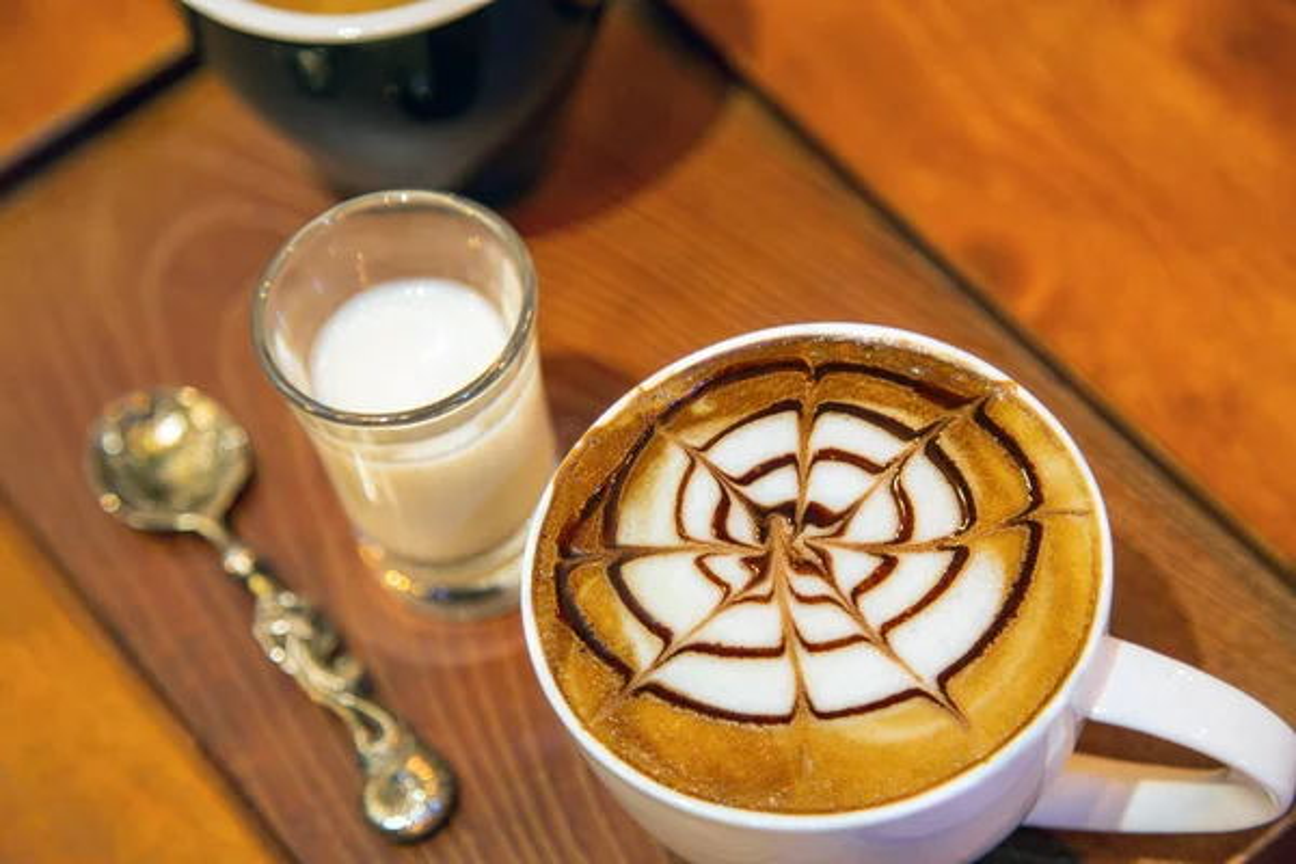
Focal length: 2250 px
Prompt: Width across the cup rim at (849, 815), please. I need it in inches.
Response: about 3.5 inches

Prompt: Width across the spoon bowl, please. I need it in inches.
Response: about 1.3 inches

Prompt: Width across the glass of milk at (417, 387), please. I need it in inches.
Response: about 1.8 inches

